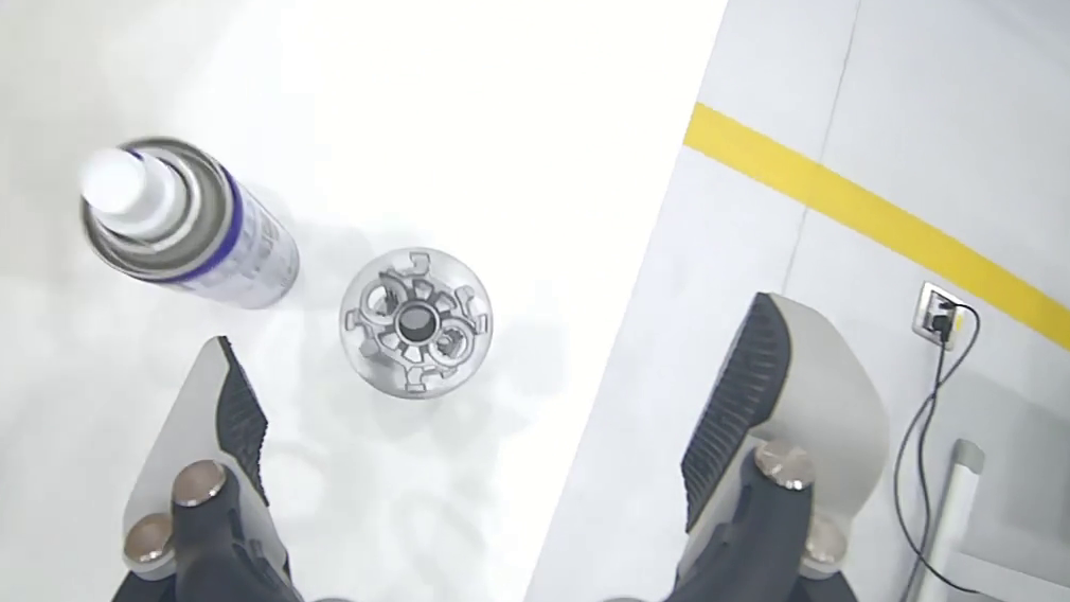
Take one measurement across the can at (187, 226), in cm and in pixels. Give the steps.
Real size ≈ 4.1 cm
Edges: (172, 287), (207, 155)
Size in pixels = √((207 - 172)² + (287 - 155)²) = 137 px
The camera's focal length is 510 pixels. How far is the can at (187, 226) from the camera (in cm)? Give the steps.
Distance = focal length × real size / size in pixels = 510 × 4.1 / 137 = 15.3 cm
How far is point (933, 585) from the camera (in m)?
0.910
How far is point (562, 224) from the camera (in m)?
0.260
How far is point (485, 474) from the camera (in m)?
0.243
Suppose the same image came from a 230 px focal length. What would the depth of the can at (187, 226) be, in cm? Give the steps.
Distance = focal length × real size / size in pixels = 230 × 4.1 / 137 = 6.9 cm
